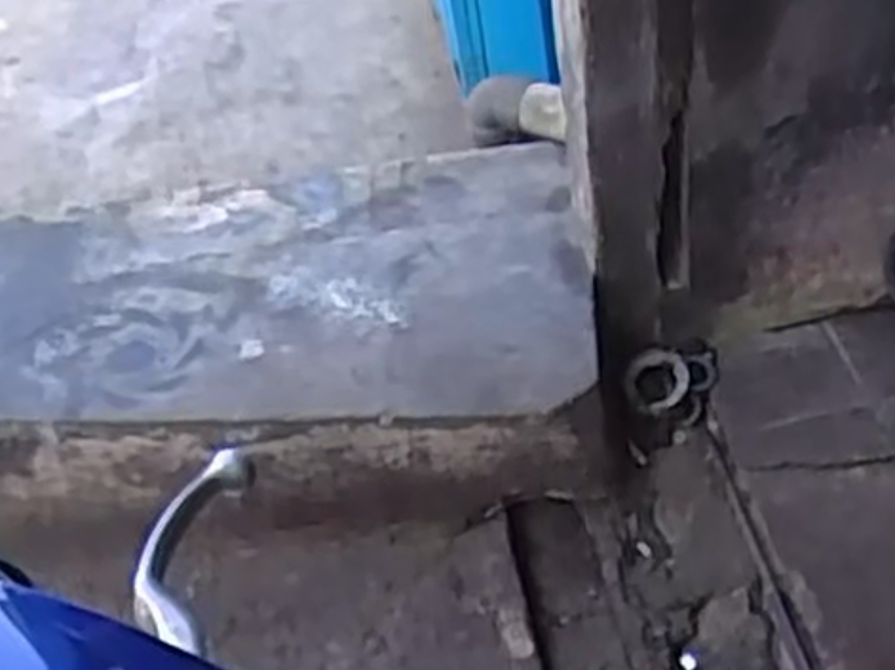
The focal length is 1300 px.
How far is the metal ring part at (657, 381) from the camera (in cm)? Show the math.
Edge pixels: (656, 346), (656, 416)
Actual size ≈ 9.1 cm
Size in the image = 416 − 346 = 70 px
Distance from the camera = focal length × actual size / size in the image = 1300 × 9.1 / 70 = 169.0 cm
